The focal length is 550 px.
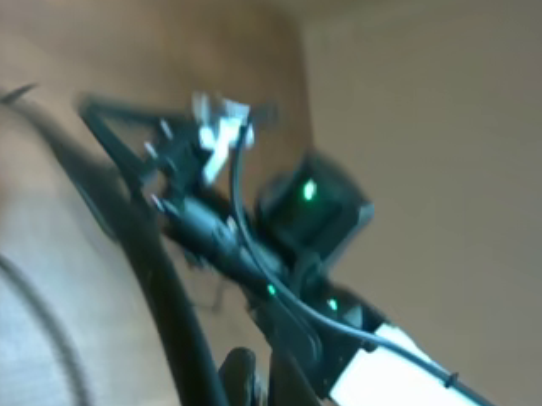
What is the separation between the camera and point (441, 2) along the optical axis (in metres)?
0.951

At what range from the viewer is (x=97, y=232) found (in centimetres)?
57.1

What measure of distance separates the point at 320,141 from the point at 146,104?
46.9 cm

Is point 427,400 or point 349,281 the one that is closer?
point 427,400

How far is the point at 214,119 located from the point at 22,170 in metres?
0.193

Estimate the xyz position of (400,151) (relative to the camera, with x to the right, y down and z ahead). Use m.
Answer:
(0.231, -0.093, 0.983)

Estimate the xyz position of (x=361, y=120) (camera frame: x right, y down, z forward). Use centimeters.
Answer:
(16.8, -15.4, 102.0)

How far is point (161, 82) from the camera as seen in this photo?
694mm

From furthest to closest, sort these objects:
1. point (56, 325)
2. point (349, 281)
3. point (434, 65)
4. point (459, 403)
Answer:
point (349, 281), point (434, 65), point (56, 325), point (459, 403)

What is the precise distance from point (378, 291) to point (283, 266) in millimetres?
603

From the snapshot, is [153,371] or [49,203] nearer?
[49,203]

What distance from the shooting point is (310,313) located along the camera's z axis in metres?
0.403

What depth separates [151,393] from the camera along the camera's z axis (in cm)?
60.6

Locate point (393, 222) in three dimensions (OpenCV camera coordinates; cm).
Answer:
(21.8, 3.4, 98.3)

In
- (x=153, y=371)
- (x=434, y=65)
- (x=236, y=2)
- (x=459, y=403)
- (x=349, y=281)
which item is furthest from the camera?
(x=349, y=281)

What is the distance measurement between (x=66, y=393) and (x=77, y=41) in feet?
1.170

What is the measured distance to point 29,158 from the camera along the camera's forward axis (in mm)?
511

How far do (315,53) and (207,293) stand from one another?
57.3cm

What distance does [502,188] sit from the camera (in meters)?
0.895

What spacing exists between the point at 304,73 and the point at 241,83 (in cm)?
24.5

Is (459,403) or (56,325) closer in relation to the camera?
(459,403)

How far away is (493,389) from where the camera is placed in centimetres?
89.3

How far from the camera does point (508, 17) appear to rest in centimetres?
89.5
